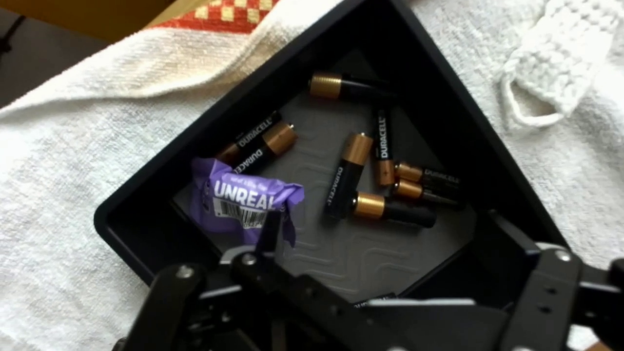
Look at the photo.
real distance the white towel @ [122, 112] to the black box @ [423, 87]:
16.2cm
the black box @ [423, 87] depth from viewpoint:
17.4cm
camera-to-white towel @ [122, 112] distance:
19.9cm
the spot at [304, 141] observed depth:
20.5cm
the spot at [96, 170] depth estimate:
20.4cm
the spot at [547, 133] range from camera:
21.4cm
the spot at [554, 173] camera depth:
21.8cm
